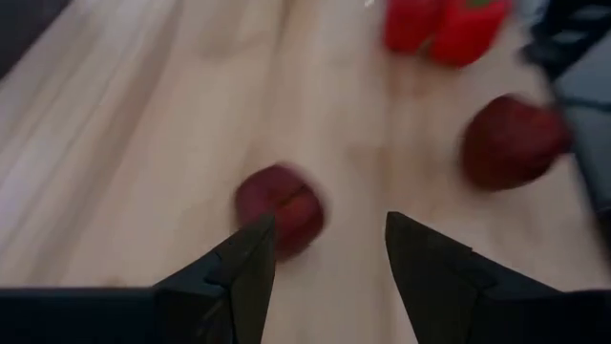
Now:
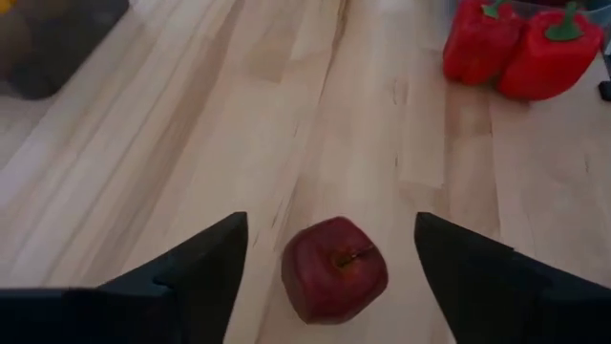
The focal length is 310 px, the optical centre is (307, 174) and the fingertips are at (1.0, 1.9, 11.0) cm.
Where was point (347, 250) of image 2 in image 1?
[284, 191]
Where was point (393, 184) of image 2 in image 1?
[339, 145]
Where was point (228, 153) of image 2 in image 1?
[181, 128]
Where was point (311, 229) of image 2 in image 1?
[253, 176]
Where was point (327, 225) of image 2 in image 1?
[267, 171]
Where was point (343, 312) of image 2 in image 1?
[291, 245]
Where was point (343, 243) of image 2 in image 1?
[280, 186]
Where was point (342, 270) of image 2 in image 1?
[280, 208]
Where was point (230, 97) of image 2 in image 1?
[180, 79]
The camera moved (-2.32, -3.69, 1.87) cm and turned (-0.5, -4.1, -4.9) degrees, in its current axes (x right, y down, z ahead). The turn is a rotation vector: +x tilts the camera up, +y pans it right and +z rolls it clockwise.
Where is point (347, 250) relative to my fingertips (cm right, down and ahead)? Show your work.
Match in image 1: (284, 191)
Lens distortion: small
Without the rotation = (284, 191) rotated by (0.5, 4.1, 4.9) degrees = (305, 187)
Disparity in y = 187 − 250 = -63 px
Pixels from centre = 187 − 174 = 13 px
Depth = (focal length × move down − pixels from centre × move ahead) / disparity = (310 × (-3.69) − 13 × 1.87) / (-63) = (-1143.9 − 24.31) / (-63) = -1168.21 / (-63) = 18.5 cm
Right of the camera = (x − centre x) × depth / focal length = (347 − 307) × 18.5 / 310 = 2.4 cm
Down from the camera = (y − centre y) × depth / focal length = (250 − 174) × 18.5 / 310 = 4.5 cm
From the fingertips = (right, down, depth) − fingertips = (2.4, 4.5, 18.5) − (1.0, 1.9, 11.0) = (1.4, 2.6, 7.5) cm
Between the fingers? no
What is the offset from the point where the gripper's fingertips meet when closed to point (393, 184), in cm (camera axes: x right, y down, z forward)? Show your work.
Match in image 1: (339, 145)
Lens distortion: small
Without the rotation = (339, 145) rotated by (0.5, 4.1, 4.9) degrees = (364, 146)
Disparity in y = 146 − 184 = -38 px
Pixels from centre = 146 − 174 = -28 px
Depth = (focal length × move down − pixels from centre × move ahead) / disparity = (310 × (-3.69) − (-28) × 1.87) / (-38) = (-1143.9 − (-52.36)) / (-38) = -1091.54 / (-38) = 28.7 cm
Right of the camera = (x − centre x) × depth / focal length = (393 − 307) × 28.7 / 310 = 8.0 cm
Down from the camera = (y − centre y) × depth / focal length = (184 − 174) × 28.7 / 310 = 0.9 cm
From the fingertips = (right, down, depth) − fingertips = (8.0, 0.9, 28.7) − (1.0, 1.9, 11.0) = (7.0, -1.0, 17.7) cm
Between the fingers? no
